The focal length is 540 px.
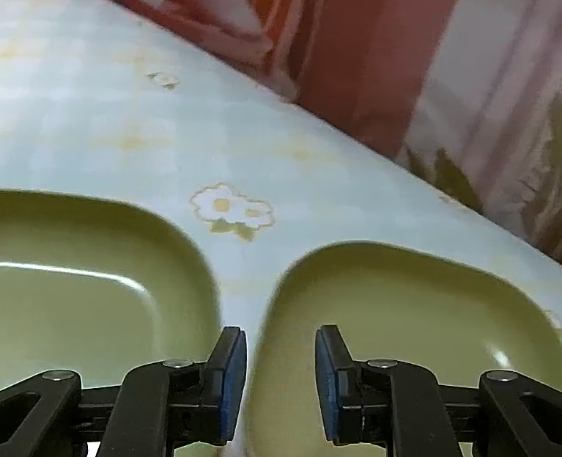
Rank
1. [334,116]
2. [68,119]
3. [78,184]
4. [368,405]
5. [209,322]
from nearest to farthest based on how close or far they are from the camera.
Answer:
[368,405]
[209,322]
[78,184]
[68,119]
[334,116]

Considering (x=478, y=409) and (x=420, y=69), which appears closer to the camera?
(x=478, y=409)

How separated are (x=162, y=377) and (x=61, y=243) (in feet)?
0.581

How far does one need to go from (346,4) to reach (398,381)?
0.393 meters

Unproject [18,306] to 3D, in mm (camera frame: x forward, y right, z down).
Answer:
(230, -120, 37)

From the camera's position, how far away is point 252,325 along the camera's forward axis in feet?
0.867

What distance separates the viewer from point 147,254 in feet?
0.820

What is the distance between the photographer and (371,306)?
268mm

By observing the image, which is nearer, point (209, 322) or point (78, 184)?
point (209, 322)

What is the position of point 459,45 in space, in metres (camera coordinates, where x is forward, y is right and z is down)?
(0.378, 0.134, -0.135)

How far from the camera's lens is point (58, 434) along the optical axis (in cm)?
7.4

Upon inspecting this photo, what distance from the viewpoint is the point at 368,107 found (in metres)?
0.463

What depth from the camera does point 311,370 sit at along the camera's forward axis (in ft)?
0.797

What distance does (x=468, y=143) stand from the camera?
0.416m

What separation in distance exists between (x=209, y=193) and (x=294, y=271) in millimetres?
94

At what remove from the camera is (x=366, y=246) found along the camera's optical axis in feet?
0.886

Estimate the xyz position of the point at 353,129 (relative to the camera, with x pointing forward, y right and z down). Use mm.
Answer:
(486, 65, -89)

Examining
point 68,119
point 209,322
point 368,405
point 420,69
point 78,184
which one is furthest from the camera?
point 420,69

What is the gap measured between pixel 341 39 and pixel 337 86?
0.046m

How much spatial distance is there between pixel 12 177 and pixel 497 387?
0.298m

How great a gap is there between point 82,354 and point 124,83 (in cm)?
23.3

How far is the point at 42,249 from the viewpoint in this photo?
244mm

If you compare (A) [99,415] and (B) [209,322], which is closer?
(A) [99,415]
